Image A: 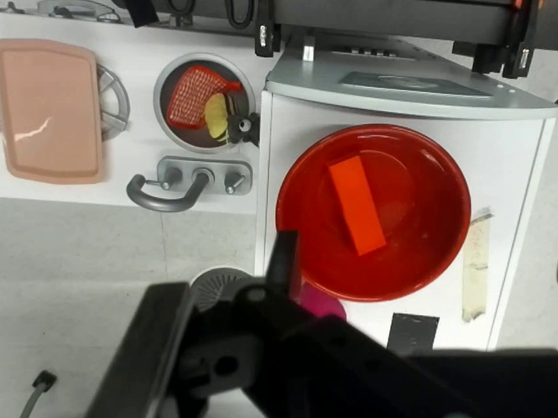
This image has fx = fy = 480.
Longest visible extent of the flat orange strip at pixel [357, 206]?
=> 8.8 centimetres
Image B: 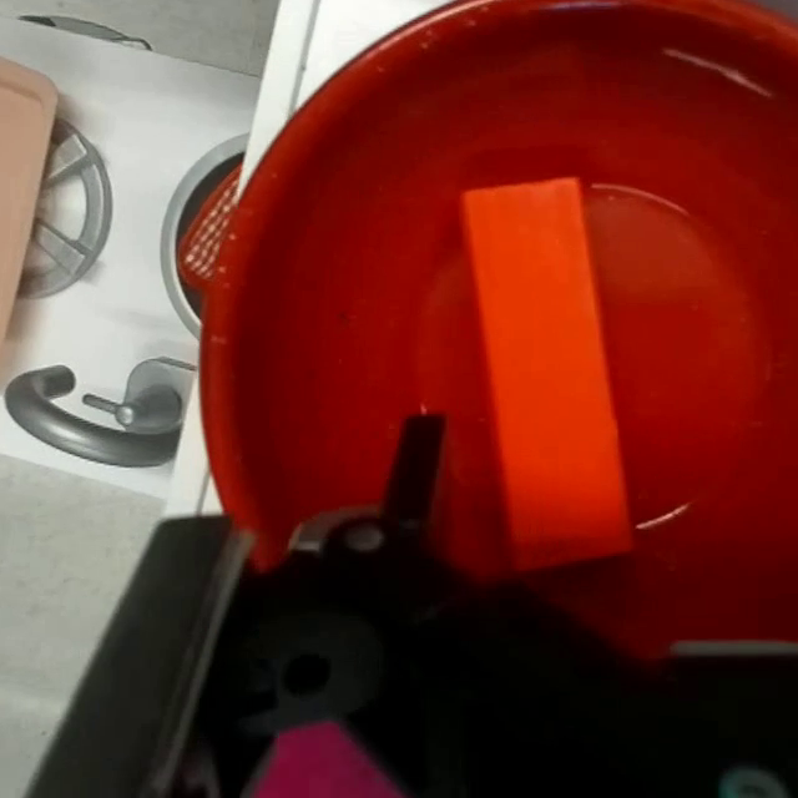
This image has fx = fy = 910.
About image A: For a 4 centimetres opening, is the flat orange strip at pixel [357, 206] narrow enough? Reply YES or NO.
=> YES
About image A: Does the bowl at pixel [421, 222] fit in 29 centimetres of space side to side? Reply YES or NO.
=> YES
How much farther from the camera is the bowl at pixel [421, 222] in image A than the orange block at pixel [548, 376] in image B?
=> 21.4 centimetres
